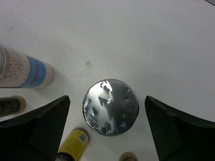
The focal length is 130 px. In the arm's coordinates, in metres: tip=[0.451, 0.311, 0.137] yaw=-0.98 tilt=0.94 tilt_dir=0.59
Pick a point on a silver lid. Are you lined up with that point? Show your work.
Silver lid: pixel (110, 112)
Where the gripper would land if lowered vertically: (106, 98)
Offset right in the picture ≈ 0.004 m
Offset up in the picture ≈ -0.012 m
Picture right, in the arm's axes = (cos(yaw), sin(yaw)) = (cos(-0.98), sin(-0.98)) = (0.557, -0.830)
Picture up, in the arm's axes = (-sin(yaw), cos(yaw)) = (0.830, 0.557)
Move = offset right × picture right + offset up × picture up = 0.004 × (0.557, -0.830) + (-0.012) × (0.830, 0.557) = (-0.008, -0.010) m
Target = tip + move = (0.451, 0.311) + (-0.008, -0.010) = (0.443, 0.301) m
Distance to move = √((-0.008)² + (-0.010)²) = 0.013 m
Lined up (within 0.02 m)? 0.013 < 0.02, so yes
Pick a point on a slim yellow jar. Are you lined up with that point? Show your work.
Slim yellow jar: pixel (72, 145)
Where the gripper would land if lowered vertically: (106, 98)
Offset right in the picture ≈ -0.054 m
Offset up in the picture ≈ -0.073 m
Picture right, in the arm's axes = (cos(yaw), sin(yaw)) = (cos(-0.98), sin(-0.98)) = (0.557, -0.830)
Picture up, in the arm's axes = (-sin(yaw), cos(yaw)) = (0.830, 0.557)
Move = offset right × picture right + offset up × picture up = -0.054 × (0.557, -0.830) + (-0.073) × (0.830, 0.557) = (-0.091, 0.004) m
Target = tip + move = (0.451, 0.311) + (-0.091, 0.004) = (0.360, 0.315) m
Distance to move = √((-0.091)² + 0.004²) = 0.091 m
Lined up (within 0.02 m)? 0.091 ≥ 0.02, so no
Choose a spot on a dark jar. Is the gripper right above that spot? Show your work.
Dark jar: pixel (10, 105)
Where the gripper would land if lowered vertically: (106, 98)
Offset right in the picture ≈ -0.178 m
Offset up in the picture ≈ -0.017 m
Picture right, in the arm's axes = (cos(yaw), sin(yaw)) = (cos(-0.98), sin(-0.98)) = (0.557, -0.830)
Picture up, in the arm's axes = (-sin(yaw), cos(yaw)) = (0.830, 0.557)
Move = offset right × picture right + offset up × picture up = -0.178 × (0.557, -0.830) + (-0.017) × (0.830, 0.557) = (-0.113, 0.138) m
Target = tip + move = (0.451, 0.311) + (-0.113, 0.138) = (0.338, 0.449) m
Distance to move = √((-0.113)² + 0.138²) = 0.178 m
Lined up (within 0.02 m)? 0.178 ≥ 0.02, so no
